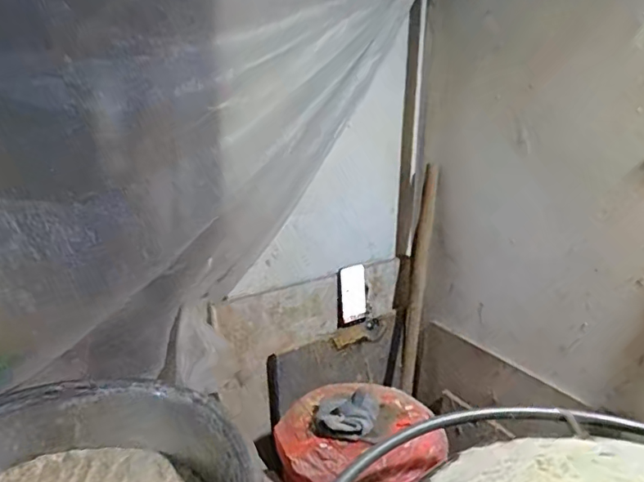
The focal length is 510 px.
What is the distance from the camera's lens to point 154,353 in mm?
1042

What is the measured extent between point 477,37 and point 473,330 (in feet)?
2.312

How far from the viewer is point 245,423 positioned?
122.9cm

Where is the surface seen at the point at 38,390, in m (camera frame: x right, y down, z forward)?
(-0.514, 0.273, 0.912)

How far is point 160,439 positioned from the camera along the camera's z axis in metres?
0.944

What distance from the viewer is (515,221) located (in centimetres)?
123.3

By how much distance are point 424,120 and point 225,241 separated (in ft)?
2.023

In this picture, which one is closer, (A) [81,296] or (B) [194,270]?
(A) [81,296]

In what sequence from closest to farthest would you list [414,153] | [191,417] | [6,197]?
[6,197]
[191,417]
[414,153]

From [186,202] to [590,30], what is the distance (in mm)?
868

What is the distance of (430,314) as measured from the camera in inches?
56.65

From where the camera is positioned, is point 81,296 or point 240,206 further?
point 240,206

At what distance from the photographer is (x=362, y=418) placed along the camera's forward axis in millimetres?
989

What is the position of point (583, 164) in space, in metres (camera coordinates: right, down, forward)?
(0.534, -0.157, 1.070)

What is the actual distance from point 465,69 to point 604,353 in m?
0.698

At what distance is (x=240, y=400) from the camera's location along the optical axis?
121.0cm

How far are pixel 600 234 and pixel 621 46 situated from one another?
1.183 ft

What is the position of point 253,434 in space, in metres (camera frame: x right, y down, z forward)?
(-0.169, 0.474, 1.248)

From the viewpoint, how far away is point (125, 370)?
101.5 centimetres

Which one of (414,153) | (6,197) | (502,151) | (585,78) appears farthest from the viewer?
(414,153)

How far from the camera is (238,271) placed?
113.5 centimetres

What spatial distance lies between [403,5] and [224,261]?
720 mm

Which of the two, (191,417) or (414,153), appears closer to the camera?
(191,417)
